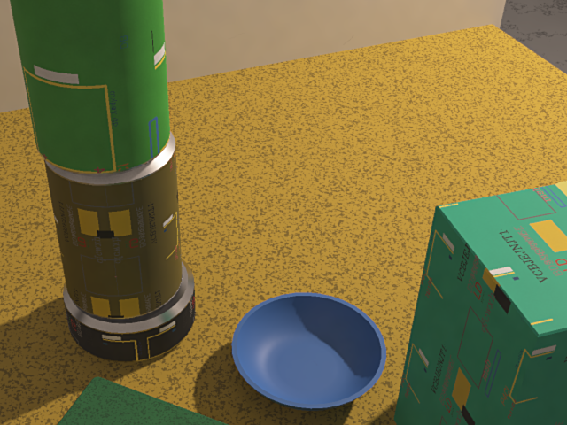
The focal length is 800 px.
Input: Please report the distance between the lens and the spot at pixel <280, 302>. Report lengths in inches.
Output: 21 inches
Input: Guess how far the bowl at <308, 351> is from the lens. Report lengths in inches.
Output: 21 inches
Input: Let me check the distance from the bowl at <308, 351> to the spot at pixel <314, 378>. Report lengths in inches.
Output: 1 inch
